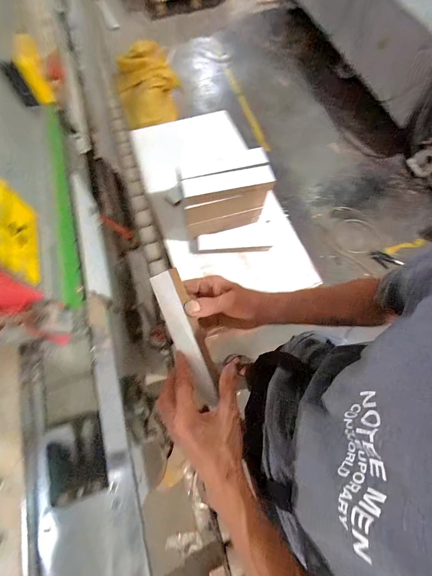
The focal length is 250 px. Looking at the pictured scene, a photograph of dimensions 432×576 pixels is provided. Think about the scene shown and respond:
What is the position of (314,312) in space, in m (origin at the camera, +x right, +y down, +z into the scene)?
(0.150, 0.037, 0.382)

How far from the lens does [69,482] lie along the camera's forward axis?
0.35 meters

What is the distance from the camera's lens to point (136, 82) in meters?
1.49

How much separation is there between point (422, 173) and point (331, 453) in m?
2.41

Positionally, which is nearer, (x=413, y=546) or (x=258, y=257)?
(x=413, y=546)

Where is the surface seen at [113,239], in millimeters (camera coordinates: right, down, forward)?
(-276, -129, 674)

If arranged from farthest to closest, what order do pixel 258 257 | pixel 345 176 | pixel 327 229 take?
pixel 345 176, pixel 327 229, pixel 258 257

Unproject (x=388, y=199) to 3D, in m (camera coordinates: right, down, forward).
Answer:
(1.326, -0.676, 1.929)

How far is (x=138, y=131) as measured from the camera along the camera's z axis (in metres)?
0.83

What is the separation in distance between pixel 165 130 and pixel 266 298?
2.522 feet

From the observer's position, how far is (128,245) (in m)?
0.70

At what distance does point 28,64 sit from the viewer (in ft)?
1.25

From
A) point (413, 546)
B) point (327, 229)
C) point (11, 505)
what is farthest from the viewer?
point (327, 229)

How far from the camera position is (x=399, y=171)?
1.89 meters

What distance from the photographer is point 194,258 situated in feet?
2.14

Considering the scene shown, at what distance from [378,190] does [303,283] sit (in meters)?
1.75

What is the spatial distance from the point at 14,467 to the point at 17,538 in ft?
0.26

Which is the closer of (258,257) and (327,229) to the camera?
(258,257)

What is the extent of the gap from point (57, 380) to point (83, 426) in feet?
0.29

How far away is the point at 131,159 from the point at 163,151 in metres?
0.35

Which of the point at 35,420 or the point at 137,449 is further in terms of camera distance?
the point at 137,449

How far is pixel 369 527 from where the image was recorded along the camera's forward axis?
178 mm

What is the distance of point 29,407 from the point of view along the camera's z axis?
38.2 cm
